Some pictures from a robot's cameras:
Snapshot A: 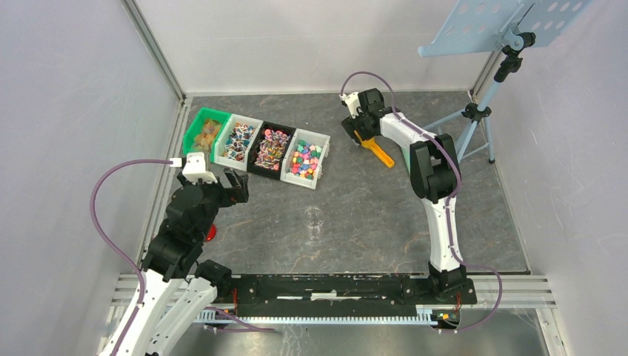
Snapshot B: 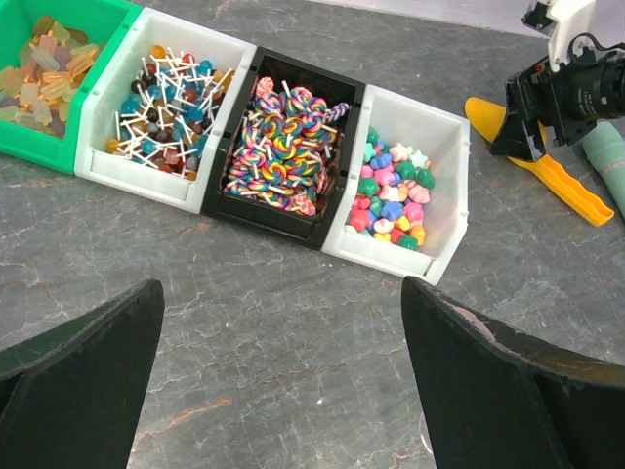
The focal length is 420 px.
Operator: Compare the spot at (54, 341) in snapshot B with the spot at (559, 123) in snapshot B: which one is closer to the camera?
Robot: the spot at (54, 341) in snapshot B
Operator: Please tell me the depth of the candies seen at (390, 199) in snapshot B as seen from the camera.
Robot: 45.7 centimeters
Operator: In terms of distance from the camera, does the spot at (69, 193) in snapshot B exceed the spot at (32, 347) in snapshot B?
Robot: yep
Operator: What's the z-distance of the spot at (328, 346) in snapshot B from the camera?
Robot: 39.8 centimeters
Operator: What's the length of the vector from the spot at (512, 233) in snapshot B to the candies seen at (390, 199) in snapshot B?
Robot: 17.0 centimeters
